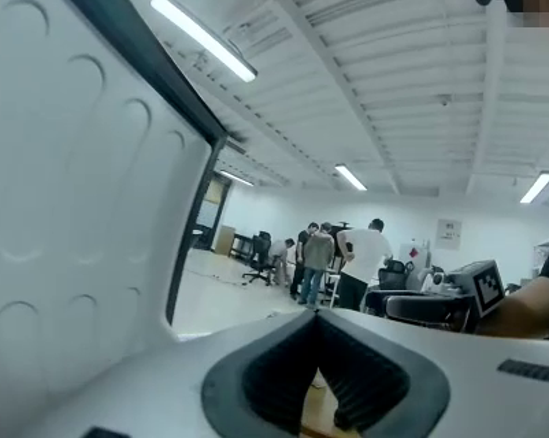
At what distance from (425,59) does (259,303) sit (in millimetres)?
3929

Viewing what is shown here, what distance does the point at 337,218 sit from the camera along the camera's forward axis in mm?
4788

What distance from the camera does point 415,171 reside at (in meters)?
3.422

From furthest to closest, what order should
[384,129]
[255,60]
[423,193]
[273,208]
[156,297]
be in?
[273,208], [423,193], [384,129], [255,60], [156,297]

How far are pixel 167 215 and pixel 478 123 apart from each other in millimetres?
3191

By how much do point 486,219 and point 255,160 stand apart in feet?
18.264

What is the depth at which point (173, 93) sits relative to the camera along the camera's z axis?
19.8 centimetres

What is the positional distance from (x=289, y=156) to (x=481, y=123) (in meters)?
3.495

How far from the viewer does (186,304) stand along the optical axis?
2.705 metres

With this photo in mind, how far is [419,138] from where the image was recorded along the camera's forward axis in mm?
2451

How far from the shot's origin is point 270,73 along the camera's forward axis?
2.264 metres

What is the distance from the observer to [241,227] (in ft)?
19.405

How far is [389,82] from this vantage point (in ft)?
5.755

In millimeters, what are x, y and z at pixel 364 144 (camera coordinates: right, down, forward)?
(1539, -1296, 3187)

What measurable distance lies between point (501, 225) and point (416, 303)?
4891 mm

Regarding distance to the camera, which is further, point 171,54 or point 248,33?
point 171,54

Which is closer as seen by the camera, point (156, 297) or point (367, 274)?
point (156, 297)

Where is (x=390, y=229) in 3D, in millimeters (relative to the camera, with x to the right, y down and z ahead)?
(2533, 259, 4063)

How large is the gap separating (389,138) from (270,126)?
2127mm

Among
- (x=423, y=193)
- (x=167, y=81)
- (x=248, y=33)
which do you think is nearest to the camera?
(x=167, y=81)

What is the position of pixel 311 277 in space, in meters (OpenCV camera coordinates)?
(0.651, 1.069, 3.652)

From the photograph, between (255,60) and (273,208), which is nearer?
(255,60)

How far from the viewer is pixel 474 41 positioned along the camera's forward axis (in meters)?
0.839
